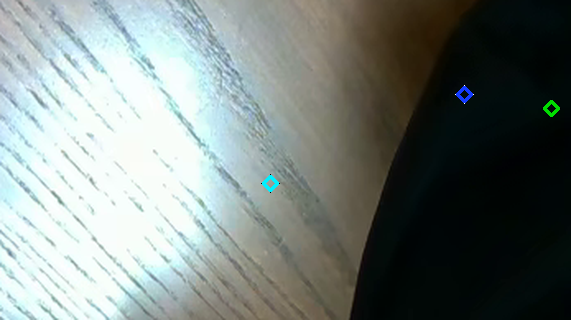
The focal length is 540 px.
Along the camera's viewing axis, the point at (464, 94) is 0.143 metres out.
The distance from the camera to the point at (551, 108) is 0.147 metres.
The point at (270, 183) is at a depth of 0.169 metres.
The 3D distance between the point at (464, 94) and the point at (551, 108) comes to 0.028 metres.
